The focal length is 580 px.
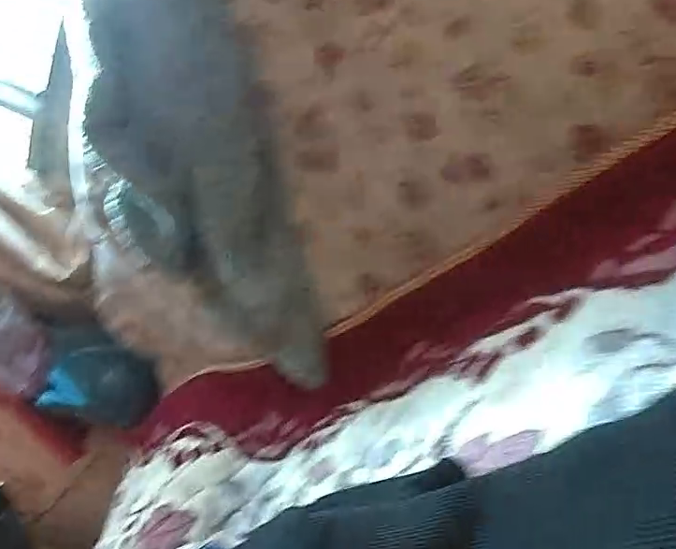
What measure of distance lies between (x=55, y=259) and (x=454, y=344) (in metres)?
0.903

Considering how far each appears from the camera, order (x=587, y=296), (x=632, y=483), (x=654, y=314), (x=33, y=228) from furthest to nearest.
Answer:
1. (x=33, y=228)
2. (x=587, y=296)
3. (x=654, y=314)
4. (x=632, y=483)

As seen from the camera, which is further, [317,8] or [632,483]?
[317,8]

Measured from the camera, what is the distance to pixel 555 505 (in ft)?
0.505

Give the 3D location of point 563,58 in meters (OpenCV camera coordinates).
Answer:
(0.144, -0.155, 0.351)

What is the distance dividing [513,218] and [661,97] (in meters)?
0.152

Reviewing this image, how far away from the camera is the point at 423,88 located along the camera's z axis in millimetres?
437

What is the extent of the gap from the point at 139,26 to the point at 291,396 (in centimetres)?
46.9

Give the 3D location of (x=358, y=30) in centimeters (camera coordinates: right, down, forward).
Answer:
(1.4, -20.8, 45.5)

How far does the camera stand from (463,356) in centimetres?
41.1

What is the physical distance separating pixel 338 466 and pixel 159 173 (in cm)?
38.5

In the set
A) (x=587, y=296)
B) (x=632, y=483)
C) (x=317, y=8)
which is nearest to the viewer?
(x=632, y=483)

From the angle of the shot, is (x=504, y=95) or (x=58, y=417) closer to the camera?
(x=504, y=95)

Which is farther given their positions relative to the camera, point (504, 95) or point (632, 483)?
point (504, 95)

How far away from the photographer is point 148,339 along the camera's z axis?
97.6 cm

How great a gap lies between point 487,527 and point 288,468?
475 millimetres

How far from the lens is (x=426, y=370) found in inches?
18.01

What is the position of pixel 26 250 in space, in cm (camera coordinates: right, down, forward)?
(-61.9, -8.6, 104.7)

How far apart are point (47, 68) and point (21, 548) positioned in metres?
1.414

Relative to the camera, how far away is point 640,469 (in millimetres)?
130

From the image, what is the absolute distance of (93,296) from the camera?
112.3 centimetres

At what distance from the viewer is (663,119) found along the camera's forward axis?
32.1 cm

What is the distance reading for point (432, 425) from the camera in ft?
1.223
